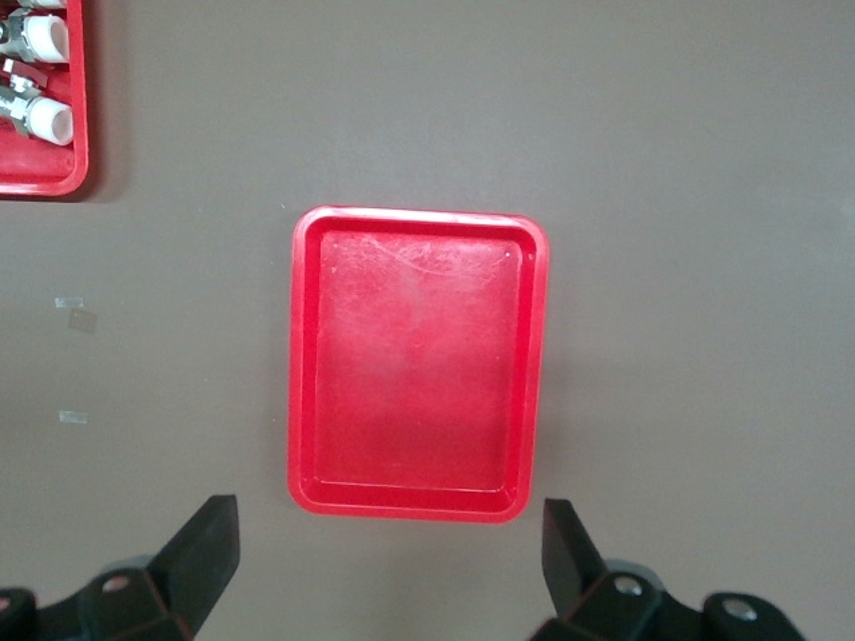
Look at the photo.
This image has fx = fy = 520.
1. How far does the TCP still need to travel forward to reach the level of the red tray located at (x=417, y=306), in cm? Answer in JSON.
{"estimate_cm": 41.0}
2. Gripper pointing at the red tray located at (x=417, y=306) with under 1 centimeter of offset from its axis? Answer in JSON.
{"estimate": false}
